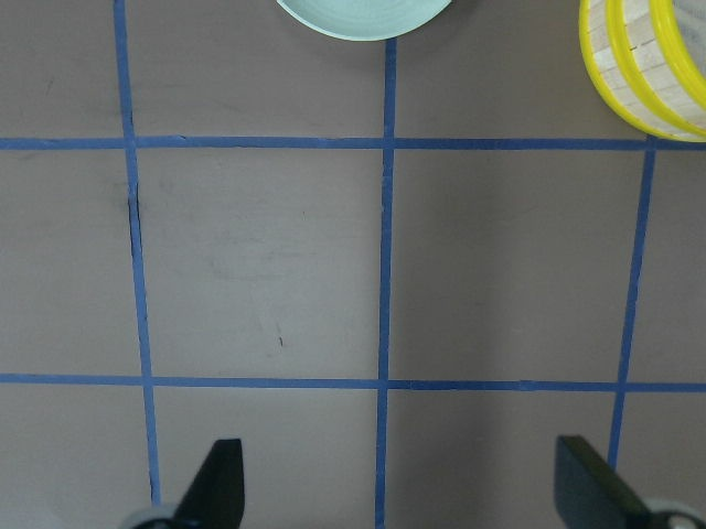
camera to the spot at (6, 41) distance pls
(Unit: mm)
456 millimetres
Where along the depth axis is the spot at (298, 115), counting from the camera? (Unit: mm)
465 millimetres
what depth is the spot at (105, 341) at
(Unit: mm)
511 millimetres
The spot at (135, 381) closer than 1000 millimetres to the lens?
Yes
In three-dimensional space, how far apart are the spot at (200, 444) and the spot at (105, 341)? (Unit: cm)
14.4 centimetres
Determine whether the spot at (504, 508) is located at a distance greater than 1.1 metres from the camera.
No
